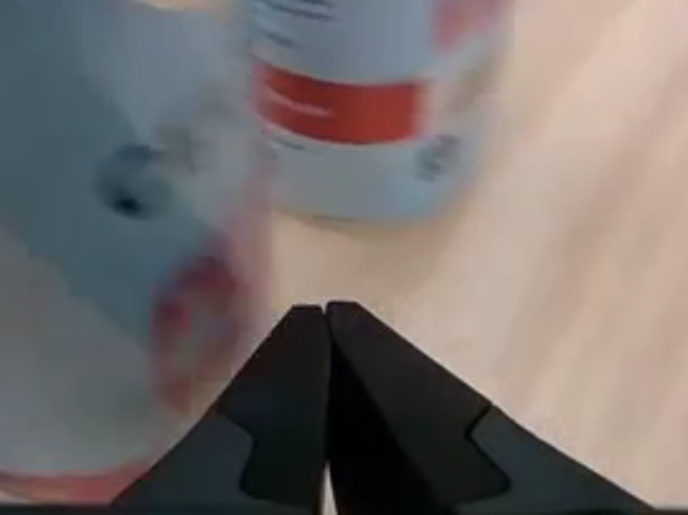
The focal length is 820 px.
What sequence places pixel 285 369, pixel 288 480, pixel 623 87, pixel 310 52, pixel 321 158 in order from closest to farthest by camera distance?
1. pixel 288 480
2. pixel 285 369
3. pixel 310 52
4. pixel 321 158
5. pixel 623 87

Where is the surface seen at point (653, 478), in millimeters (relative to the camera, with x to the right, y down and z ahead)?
(53, 38, 153)

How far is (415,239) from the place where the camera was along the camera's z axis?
17.7 centimetres

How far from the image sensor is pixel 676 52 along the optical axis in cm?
20.7

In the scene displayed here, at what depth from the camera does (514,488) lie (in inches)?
2.50

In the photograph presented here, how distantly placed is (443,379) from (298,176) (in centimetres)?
8.7

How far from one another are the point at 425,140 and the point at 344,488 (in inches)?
3.17

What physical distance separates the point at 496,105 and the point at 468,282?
0.049 meters

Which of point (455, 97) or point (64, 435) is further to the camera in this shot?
point (455, 97)

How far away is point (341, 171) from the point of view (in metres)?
0.159

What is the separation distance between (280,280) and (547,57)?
0.089 metres

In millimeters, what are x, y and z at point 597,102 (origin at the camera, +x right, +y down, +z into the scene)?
(58, -36, 197)

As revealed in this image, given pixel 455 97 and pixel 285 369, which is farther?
pixel 455 97

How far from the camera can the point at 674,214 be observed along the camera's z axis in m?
0.182

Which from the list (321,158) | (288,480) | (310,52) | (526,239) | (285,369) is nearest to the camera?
(288,480)

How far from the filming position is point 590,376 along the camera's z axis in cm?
16.2

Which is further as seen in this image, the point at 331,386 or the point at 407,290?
the point at 407,290

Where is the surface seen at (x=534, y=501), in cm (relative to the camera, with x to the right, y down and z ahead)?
(1.3, 1.7, 6.2)

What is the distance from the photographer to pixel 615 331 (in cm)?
16.7

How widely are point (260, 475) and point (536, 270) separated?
0.121m

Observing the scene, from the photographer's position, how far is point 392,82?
0.138 m

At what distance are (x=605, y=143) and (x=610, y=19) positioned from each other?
0.041 metres

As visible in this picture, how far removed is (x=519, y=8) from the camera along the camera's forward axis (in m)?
0.214
